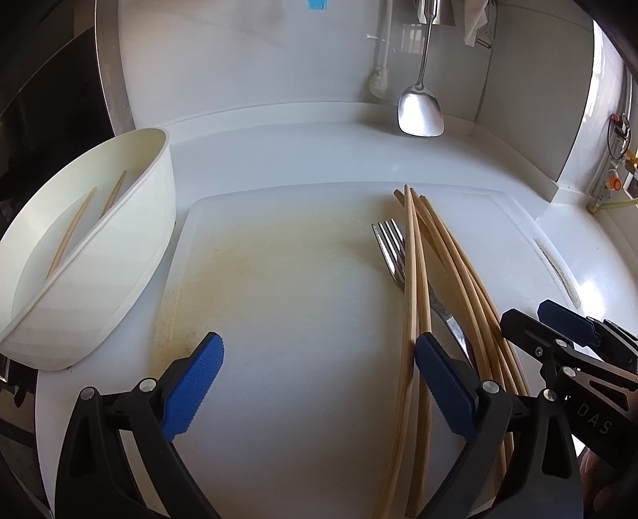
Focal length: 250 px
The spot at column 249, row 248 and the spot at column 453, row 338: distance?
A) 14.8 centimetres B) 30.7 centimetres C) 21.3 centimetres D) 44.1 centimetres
A)
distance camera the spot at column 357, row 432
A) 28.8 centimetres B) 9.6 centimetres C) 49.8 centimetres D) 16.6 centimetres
B)
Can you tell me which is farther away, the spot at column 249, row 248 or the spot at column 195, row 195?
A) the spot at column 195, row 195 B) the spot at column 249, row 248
A)
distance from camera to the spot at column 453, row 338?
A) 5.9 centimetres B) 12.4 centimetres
B)
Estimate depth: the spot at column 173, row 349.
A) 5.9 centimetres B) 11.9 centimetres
B)
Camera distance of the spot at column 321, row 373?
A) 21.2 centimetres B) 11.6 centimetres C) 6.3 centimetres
B)
